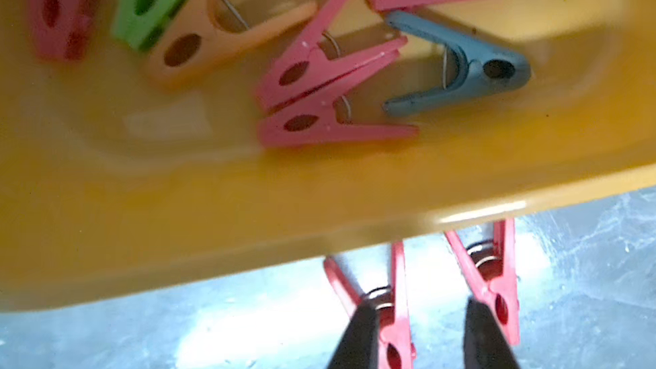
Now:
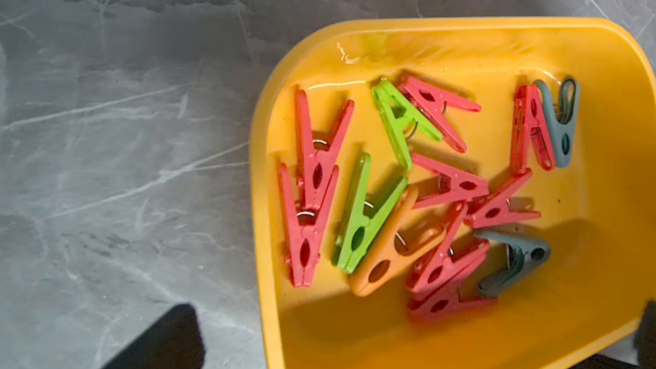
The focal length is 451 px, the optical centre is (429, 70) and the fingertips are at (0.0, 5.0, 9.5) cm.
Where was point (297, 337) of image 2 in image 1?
[46, 131]
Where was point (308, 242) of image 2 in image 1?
out of view
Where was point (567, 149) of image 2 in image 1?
out of view
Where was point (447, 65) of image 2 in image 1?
out of view
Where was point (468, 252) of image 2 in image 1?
[362, 48]
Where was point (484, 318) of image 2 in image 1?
[387, 154]
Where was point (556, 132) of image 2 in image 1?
out of view
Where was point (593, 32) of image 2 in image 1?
out of view
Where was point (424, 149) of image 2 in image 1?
out of view
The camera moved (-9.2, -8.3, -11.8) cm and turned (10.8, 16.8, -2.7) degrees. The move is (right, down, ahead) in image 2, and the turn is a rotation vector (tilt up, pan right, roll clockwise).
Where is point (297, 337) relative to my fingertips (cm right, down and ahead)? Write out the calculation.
Match in image 1: (46, 131)
Lens distortion: small
Without the rotation = (46, 131) rotated by (-10.8, -16.8, 2.7) degrees = (-311, 236)
Shift in x = -311 - 297 = -608 px
Pixels from centre = -311 - 429 = -740 px
Depth = (focal length * move right - pixels from centre * move ahead) / shift = (451 * (-9.2) - (-740) * (-11.8)) / (-608) = (-4149.2 - 8732) / (-608) = -12881.2 / (-608) = 21.2 cm
Right of the camera ~ -6.2 cm
Down from the camera ~ 11.7 cm
From the fingertips = (right, down, depth) - fingertips = (-6.2, 11.7, 21.2) - (0.0, 5.0, 9.5) = (-6.2, 6.7, 11.7) cm
Would the fingertips close on that exact spot? no
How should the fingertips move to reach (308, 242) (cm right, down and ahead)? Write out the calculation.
Match in image 1: out of view, so can't triangulate
Depth ~ 22.1 cm
Right of the camera ~ -5.9 cm
Down from the camera ~ 7.9 cm
From the fingertips = (right, down, depth) - fingertips = (-5.9, 7.9, 22.1) - (0.0, 5.0, 9.5) = (-5.9, 2.9, 12.6) cm
Would the fingertips close on that exact spot? no
